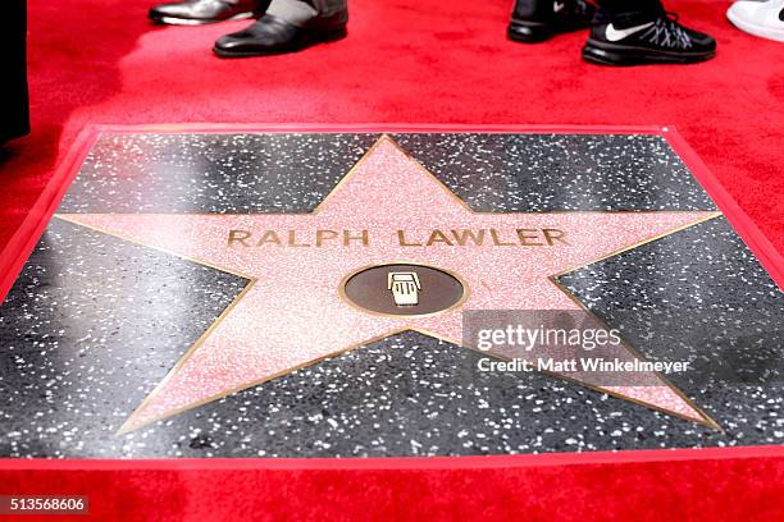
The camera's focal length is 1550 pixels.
> I need to know which of the black sneaker near (x=647, y=42) and the pink star is farther from the camera.
the black sneaker
> I wonder which is bigger, the circular bronze emblem or the pink star.
the pink star
